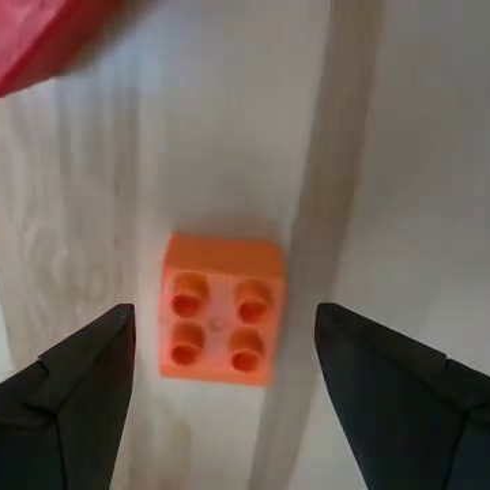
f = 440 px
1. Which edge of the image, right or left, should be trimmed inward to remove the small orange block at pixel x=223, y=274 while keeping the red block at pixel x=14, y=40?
right
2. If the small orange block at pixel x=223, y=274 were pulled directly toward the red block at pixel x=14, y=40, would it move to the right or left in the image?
left
